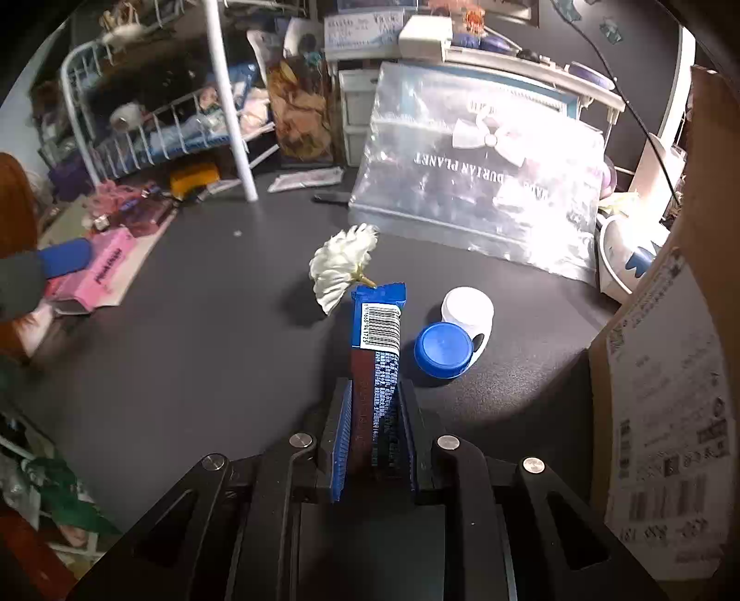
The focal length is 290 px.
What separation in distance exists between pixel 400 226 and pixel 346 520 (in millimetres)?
203

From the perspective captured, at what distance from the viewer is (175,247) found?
243mm

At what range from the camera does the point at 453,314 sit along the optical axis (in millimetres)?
154

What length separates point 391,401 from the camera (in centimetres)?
11.3

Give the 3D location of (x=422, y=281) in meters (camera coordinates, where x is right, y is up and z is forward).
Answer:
(0.036, 0.023, 0.189)

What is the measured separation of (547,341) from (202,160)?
1.500 feet

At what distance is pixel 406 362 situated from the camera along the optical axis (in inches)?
6.01

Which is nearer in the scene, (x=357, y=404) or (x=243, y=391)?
(x=357, y=404)

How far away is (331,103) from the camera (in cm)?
25.8

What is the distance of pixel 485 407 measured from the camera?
0.437ft

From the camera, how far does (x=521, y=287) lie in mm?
184

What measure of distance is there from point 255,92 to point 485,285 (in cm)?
32.4

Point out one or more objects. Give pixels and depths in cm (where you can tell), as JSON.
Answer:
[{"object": "cardboard box", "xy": [670, 393]}, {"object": "white fabric flower", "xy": [342, 268], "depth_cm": 15.7}, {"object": "dark desk", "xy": [185, 347], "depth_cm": 16.5}, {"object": "clear plastic bag", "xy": [475, 184]}]

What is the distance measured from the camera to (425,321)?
0.169 metres

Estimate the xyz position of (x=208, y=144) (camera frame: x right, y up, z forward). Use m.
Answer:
(-0.180, 0.192, 0.239)

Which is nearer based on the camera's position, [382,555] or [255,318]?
[382,555]

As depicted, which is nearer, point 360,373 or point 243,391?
point 360,373

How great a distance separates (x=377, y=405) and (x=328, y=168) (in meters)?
0.300
